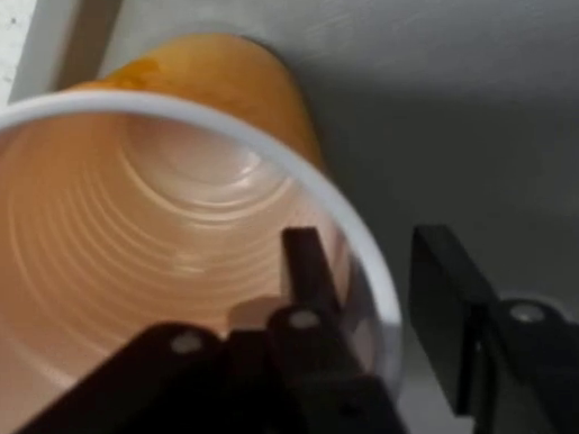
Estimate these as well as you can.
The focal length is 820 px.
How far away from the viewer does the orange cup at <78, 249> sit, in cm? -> Its depth is about 20.7 cm.
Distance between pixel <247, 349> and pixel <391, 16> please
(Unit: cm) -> Just about 13.6 cm.
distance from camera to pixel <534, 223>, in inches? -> About 10.2 in from the camera.
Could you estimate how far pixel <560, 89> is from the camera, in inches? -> The depth is 9.5 in.
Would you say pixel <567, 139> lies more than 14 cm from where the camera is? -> Yep
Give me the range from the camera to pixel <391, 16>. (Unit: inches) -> Close to 9.1 in.
